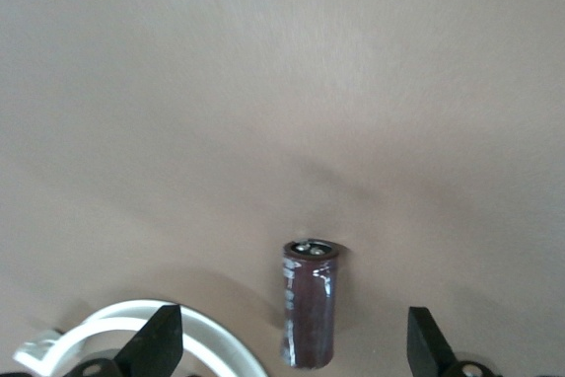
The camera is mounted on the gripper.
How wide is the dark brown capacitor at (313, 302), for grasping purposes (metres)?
Around 0.026 metres, I'd say.
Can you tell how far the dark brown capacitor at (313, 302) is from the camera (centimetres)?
19.2 centimetres, roughly.
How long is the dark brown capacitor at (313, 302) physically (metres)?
I make the dark brown capacitor at (313, 302) about 0.065 metres.
